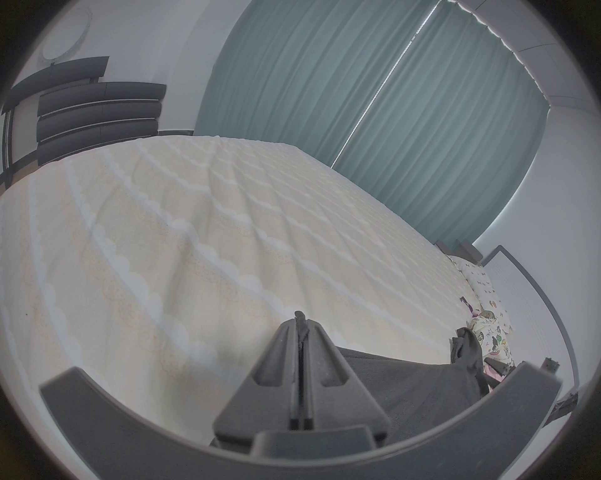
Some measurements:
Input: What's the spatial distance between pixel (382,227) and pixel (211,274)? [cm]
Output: Roughly 57.1 cm.
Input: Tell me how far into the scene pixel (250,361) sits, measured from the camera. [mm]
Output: Approximately 105 mm.
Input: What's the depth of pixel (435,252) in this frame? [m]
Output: About 0.864 m from the camera.
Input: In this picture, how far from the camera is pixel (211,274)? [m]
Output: I'd say 0.141 m.
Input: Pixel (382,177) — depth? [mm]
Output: 1294 mm.
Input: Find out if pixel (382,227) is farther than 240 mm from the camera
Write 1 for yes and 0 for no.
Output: 1
